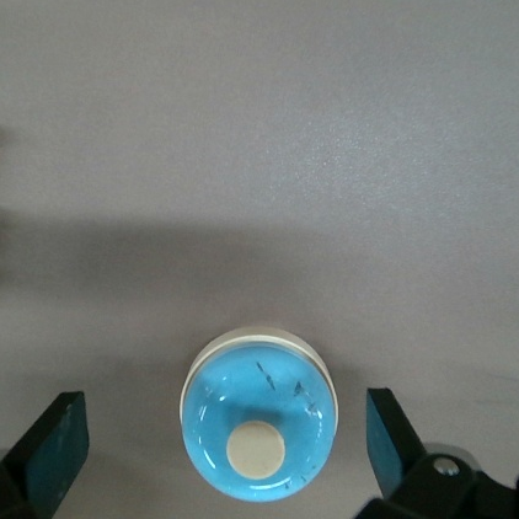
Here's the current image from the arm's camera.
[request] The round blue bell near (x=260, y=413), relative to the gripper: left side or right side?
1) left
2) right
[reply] 2) right
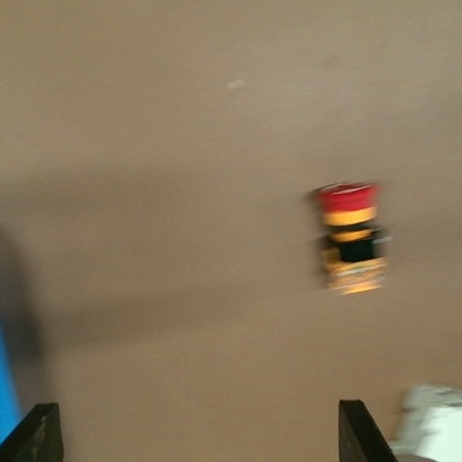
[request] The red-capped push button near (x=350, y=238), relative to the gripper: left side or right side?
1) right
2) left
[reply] 1) right
